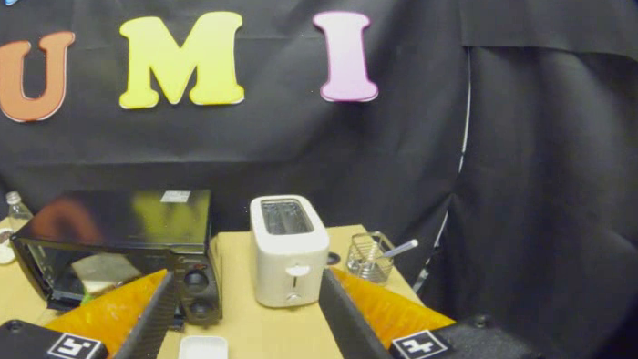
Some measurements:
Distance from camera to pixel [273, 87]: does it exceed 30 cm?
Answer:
Yep.
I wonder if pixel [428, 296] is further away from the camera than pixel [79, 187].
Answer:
Yep.
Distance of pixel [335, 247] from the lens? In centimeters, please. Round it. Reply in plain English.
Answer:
The range from the camera to pixel [335, 247] is 74 cm.
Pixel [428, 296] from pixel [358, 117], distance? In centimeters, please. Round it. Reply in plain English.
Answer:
From pixel [428, 296] to pixel [358, 117] it is 88 cm.
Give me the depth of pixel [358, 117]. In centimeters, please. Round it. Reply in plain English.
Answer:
The camera sees pixel [358, 117] at a depth of 80 cm.
